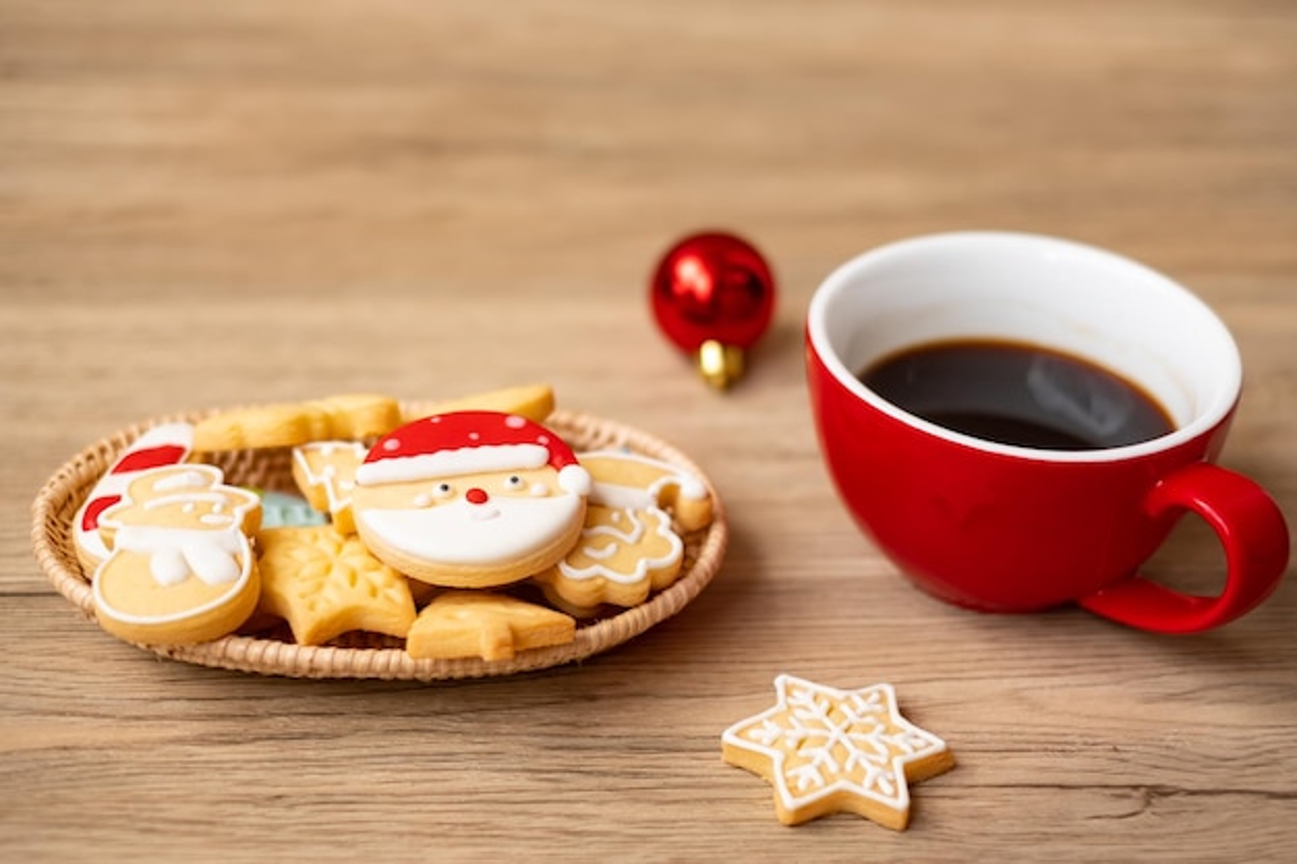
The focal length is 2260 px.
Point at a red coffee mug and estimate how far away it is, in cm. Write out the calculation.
Location: (1030, 490)
Edge pixels: (815, 299), (1279, 577)
Size in the image = sqrt((1279 - 815)^2 + (577 - 299)^2) = 541 px
Physical size ≈ 14.1 cm
Distance = focal length * physical size / size in the image = 2260 * 14.1 / 541 = 58.9 cm
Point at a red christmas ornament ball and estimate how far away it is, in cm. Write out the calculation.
Location: (713, 293)
Edge pixels: (651, 289), (773, 295)
Size in the image = sqrt((773 - 651)^2 + (295 - 289)^2) = 122 px
Physical size ≈ 3.9 cm
Distance = focal length * physical size / size in the image = 2260 * 3.9 / 122 = 72.2 cm
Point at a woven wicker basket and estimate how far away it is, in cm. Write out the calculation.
Location: (367, 645)
Edge pixels: (38, 552), (709, 577)
Size in the image = sqrt((709 - 38)^2 + (577 - 552)^2) = 671 px
Physical size ≈ 17.1 cm
Distance = focal length * physical size / size in the image = 2260 * 17.1 / 671 = 57.6 cm
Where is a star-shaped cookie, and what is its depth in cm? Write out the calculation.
Location: (836, 753)
Edge pixels: (722, 736), (952, 767)
Size in the image = sqrt((952 - 722)^2 + (767 - 736)^2) = 232 px
Physical size ≈ 5.7 cm
Distance = focal length * physical size / size in the image = 2260 * 5.7 / 232 = 55.5 cm
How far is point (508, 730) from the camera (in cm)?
56.5
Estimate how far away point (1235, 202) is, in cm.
84.9
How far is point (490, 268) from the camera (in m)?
0.774
